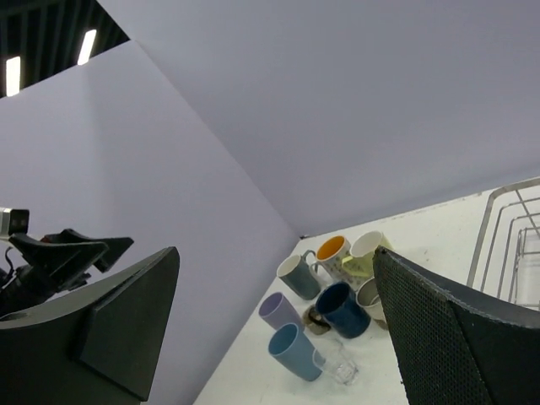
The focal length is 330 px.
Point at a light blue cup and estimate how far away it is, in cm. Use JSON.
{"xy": [289, 346], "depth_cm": 63.2}
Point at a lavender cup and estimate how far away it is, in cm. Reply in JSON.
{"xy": [276, 311], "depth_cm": 78.0}
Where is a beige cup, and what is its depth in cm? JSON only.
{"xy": [357, 263], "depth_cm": 74.5}
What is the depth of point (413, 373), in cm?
10.5
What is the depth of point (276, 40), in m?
0.842
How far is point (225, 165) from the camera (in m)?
1.208
